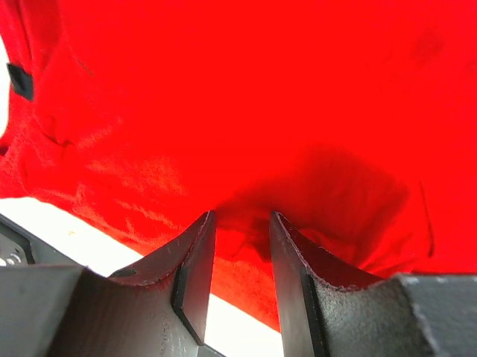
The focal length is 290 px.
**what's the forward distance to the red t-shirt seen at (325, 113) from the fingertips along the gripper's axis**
6 millimetres.

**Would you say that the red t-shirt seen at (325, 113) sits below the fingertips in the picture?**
No.

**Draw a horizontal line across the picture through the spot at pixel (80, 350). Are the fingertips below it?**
No.

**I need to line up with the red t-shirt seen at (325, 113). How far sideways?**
Right: 31 millimetres.

